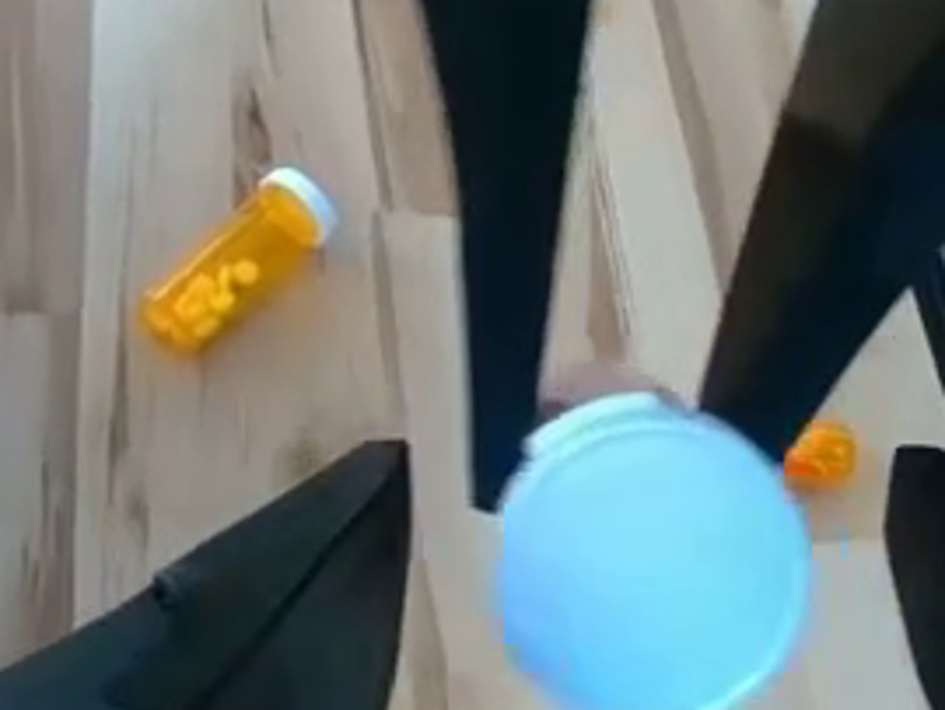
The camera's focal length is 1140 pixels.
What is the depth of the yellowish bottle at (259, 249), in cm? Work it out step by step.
True size ≈ 6.4 cm
Edges: (165, 341), (320, 191)
Apparent size = √((320 − 165)² + (341 − 191)²) = 216 px
Depth = focal length × true size / apparent size = 1140 × 6.4 / 216 = 33.8 cm
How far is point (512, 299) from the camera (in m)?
0.114
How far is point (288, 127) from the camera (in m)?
0.385
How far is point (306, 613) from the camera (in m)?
0.074
